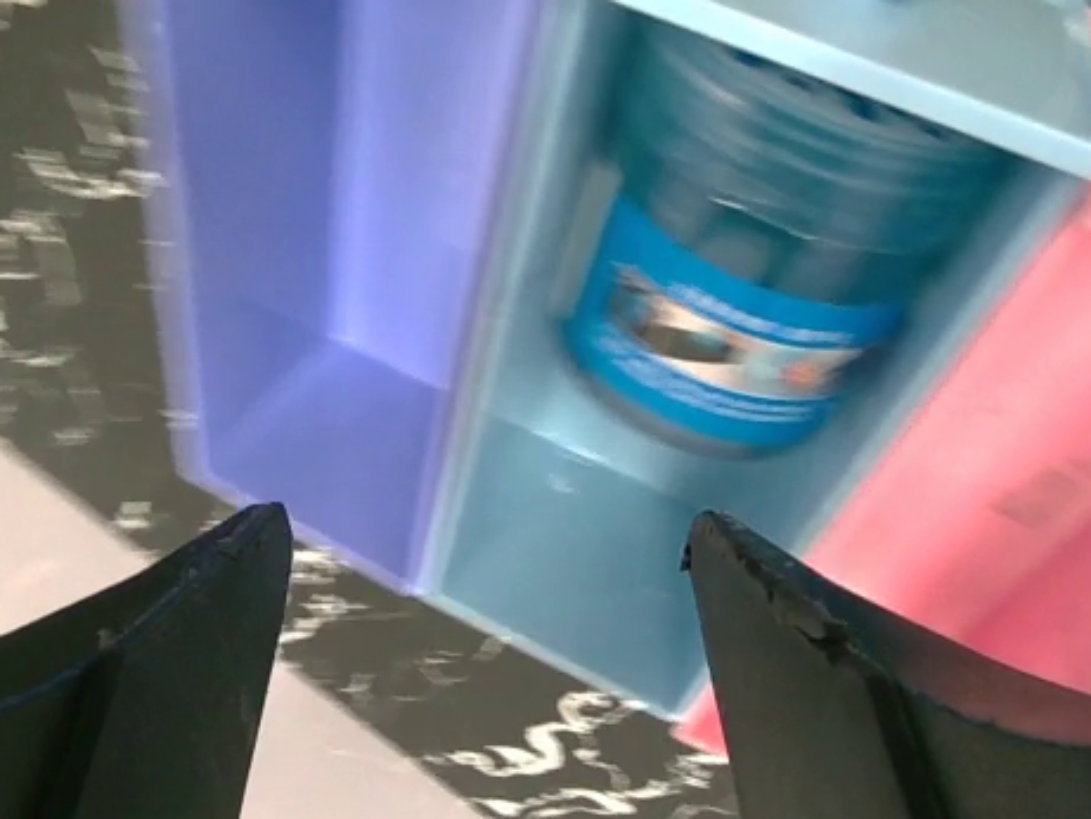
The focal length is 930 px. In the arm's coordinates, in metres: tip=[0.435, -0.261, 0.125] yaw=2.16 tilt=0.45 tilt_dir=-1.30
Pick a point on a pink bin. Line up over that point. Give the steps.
Pink bin: pixel (1061, 514)
Spot straight below the gripper: (588, 384)
Offset right in the picture ~ 0.106 m
Offset up in the picture ~ -0.058 m
Picture right, in the arm's axes = (cos(yaw), sin(yaw)) = (cos(2.16), sin(2.16)) = (-0.556, 0.831)
Picture up, in the arm's axes = (-sin(yaw), cos(yaw)) = (-0.831, -0.556)
Move = offset right * picture right + offset up * picture up = 0.106 * (-0.556, 0.831) + (-0.058) * (-0.831, -0.556) = (-0.011, 0.120) m
Target = tip + move = (0.435, -0.261) + (-0.011, 0.120) = (0.424, -0.141) m
Distance to move = sqrt((-0.011)**2 + 0.120**2) = 0.121 m
Lined up before the move (within 0.02 m)? 0.121 >= 0.02, so no
